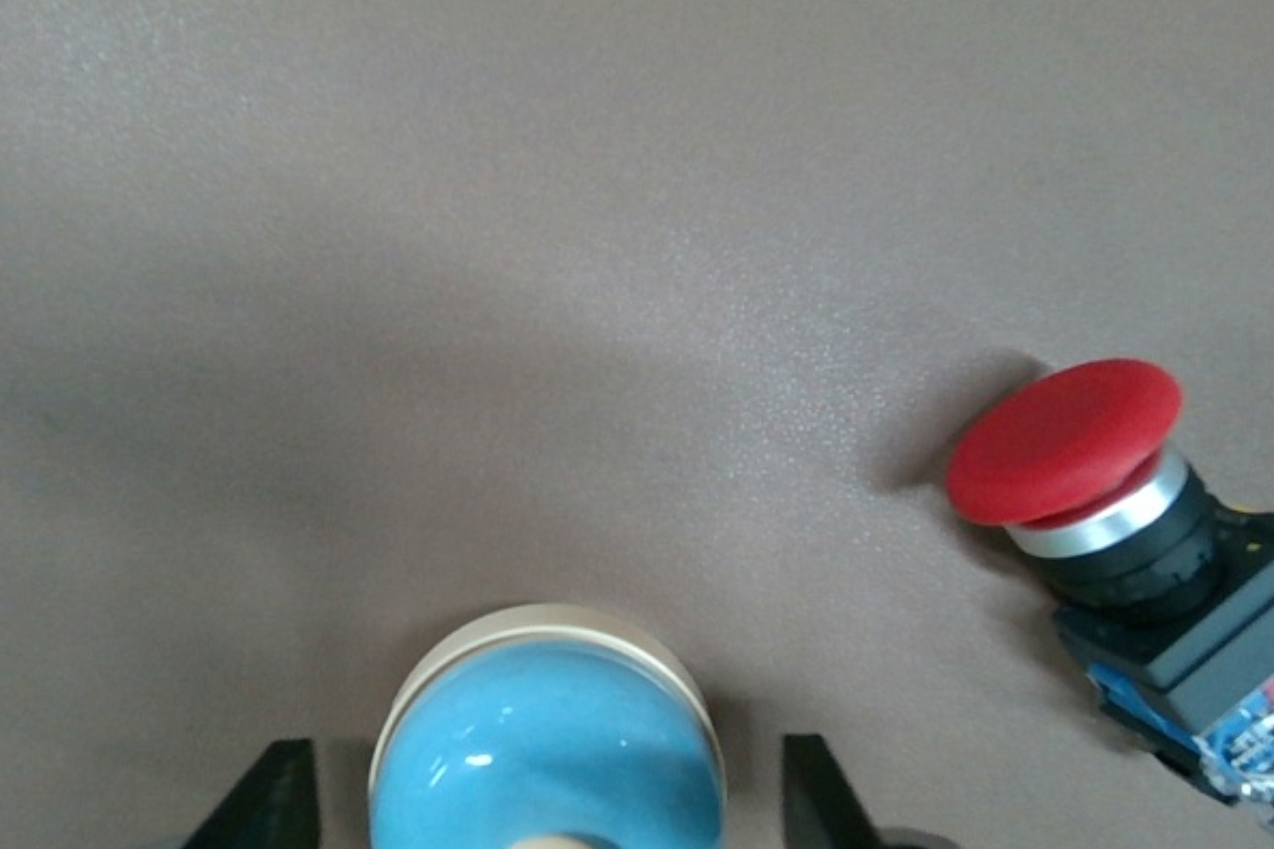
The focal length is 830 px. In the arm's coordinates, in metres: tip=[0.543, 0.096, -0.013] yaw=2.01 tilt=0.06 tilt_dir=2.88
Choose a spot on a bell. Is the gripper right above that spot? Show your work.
Bell: pixel (558, 775)
Where the gripper would land: (548, 755)
Error right in the picture ~ 0.003 m
Error up in the picture ~ 0.015 m (measured parallel to the ground, though from here the point appears below the landing spot)
Picture right, in the arm's axes = (cos(yaw), sin(yaw)) = (cos(2.01), sin(2.01)) = (-0.425, 0.905)
Picture up, in the arm's axes = (-sin(yaw), cos(yaw)) = (-0.905, -0.425)
Move = error right * picture right + error up * picture up = 0.003 * (-0.425, 0.905) + 0.015 * (-0.905, -0.425) = (-0.015, -0.004) m
Goal = tip + move = (0.543, 0.096) + (-0.015, -0.004) = (0.528, 0.092) m
Distance to move = sqrt((-0.015)**2 + (-0.004)**2) = 0.016 m
Lined up (within 0.02 m)? 0.016 < 0.02, so yes
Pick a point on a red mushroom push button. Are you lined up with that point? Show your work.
Red mushroom push button: pixel (1103, 496)
Where the gripper would land: (548, 755)
Error right in the picture ~ 0.089 m
Error up in the picture ~ 0.055 m
Picture right, in the arm's axes = (cos(yaw), sin(yaw)) = (cos(2.01), sin(2.01)) = (-0.425, 0.905)
Picture up, in the arm's axes = (-sin(yaw), cos(yaw)) = (-0.905, -0.425)
Move = error right * picture right + error up * picture up = 0.089 * (-0.425, 0.905) + 0.055 * (-0.905, -0.425) = (-0.088, 0.057) m
Goal = tip + move = (0.543, 0.096) + (-0.088, 0.057) = (0.455, 0.153) m
Distance to move = sqrt((-0.088)**2 + 0.057**2) = 0.105 m
Lined up (within 0.02 m)? 0.105 >= 0.02, so no
